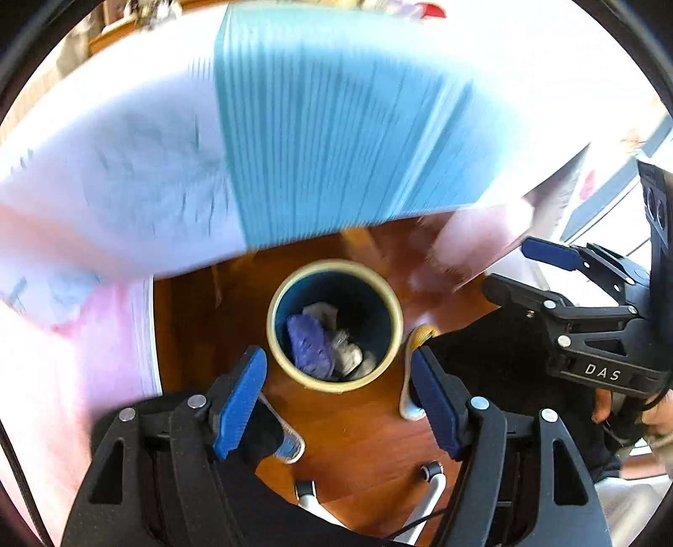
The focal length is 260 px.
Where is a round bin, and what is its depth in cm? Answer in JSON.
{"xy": [370, 312], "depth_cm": 56.5}
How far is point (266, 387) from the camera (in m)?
0.61
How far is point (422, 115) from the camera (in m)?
0.12
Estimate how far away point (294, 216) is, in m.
0.17
